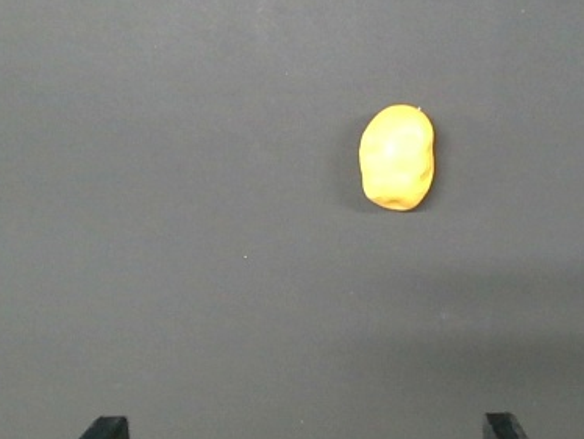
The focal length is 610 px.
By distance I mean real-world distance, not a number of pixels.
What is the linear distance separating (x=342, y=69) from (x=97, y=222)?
285 millimetres

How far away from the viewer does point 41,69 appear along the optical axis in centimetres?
60.1

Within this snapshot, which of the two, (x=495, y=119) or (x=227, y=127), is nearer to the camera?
(x=495, y=119)

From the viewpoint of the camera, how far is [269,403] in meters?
0.63

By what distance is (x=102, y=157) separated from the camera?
1.995ft

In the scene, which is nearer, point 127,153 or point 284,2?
point 284,2

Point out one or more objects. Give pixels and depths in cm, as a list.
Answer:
- potato (398, 158): 52.0 cm

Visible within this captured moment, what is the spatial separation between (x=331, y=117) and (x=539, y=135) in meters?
0.19

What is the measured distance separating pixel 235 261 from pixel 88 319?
16.9 cm

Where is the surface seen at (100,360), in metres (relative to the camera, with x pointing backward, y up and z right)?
(-0.649, -0.147, -0.198)

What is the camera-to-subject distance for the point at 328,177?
57.9 cm

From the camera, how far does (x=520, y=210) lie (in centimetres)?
55.7

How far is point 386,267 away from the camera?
586mm

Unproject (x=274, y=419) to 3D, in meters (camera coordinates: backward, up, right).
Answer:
(-0.633, -0.209, -0.018)

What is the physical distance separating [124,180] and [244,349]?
20.6 centimetres

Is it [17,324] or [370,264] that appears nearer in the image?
[370,264]

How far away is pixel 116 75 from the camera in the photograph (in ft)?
1.94

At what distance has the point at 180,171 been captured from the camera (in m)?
0.60
